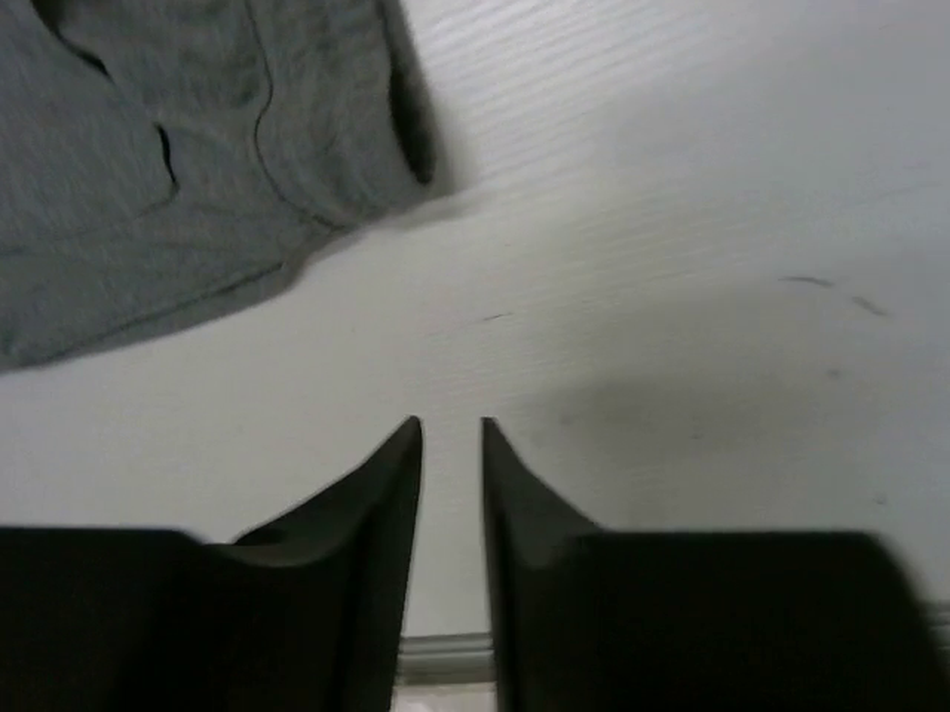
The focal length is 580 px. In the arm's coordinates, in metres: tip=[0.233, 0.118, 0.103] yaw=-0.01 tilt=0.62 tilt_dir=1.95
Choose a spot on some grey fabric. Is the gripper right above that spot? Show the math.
Grey fabric: pixel (193, 141)
Where the gripper would land: (519, 338)
Gap right in the image ≈ -0.129 m
Gap up in the image ≈ 0.074 m
Image right, in the arm's axes = (cos(yaw), sin(yaw)) = (cos(-0.01), sin(-0.01)) = (1.000, -0.010)
Image up, in the arm's axes = (-sin(yaw), cos(yaw)) = (0.010, 1.000)
Move = gap right × image right + gap up × image up = -0.129 × (1.000, -0.010) + 0.074 × (0.010, 1.000) = (-0.128, 0.075) m
New position = tip + move = (0.233, 0.118) + (-0.128, 0.075) = (0.105, 0.193) m
Distance to move = √((-0.128)² + 0.075²) = 0.148 m
Lined up (within 0.02 m)? 0.148 ≥ 0.02, so no
